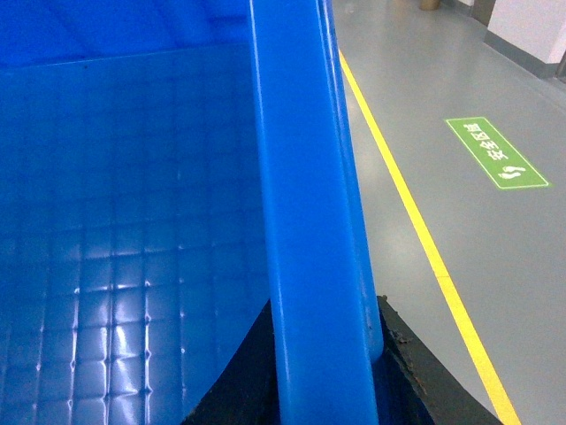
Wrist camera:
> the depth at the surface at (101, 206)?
240 mm, roughly.
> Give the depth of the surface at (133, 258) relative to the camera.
The camera is 231 mm from the surface at (133, 258).
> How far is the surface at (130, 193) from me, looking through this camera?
Looks like 241 mm.
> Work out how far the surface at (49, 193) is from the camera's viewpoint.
Its depth is about 242 mm.
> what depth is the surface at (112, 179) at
244 mm.
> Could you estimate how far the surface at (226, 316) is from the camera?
I'd estimate 217 mm.
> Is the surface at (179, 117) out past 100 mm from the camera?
yep
